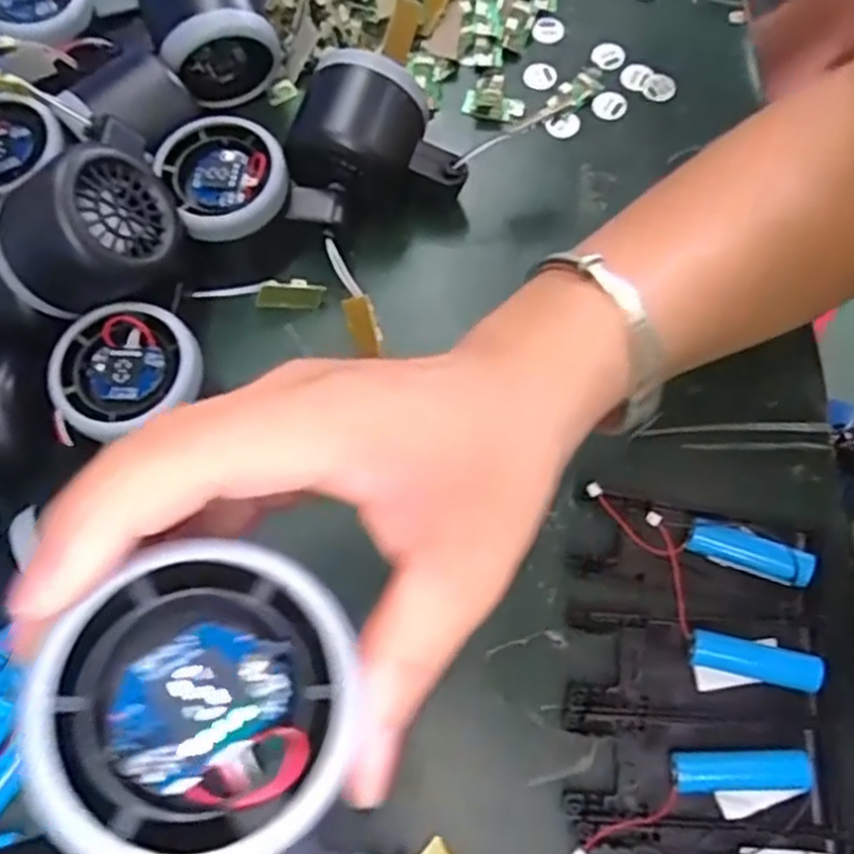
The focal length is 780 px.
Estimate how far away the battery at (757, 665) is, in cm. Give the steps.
Edges: (690, 646), (824, 678)
True size ≈ 5.5 cm
Size in the image = √((824 - 690)² + (678 - 646)²) = 138 px
Distance from the camera = focal length × true size / size in the image = 780 × 5.5 / 138 = 31.1 cm
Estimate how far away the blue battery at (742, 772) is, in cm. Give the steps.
Edges: (671, 773), (813, 770)
True size ≈ 5.4 cm
Size in the image = √((813 - 671)² + (773 - 770)²) = 142 px
Distance from the camera = focal length × true size / size in the image = 780 × 5.4 / 142 = 29.7 cm
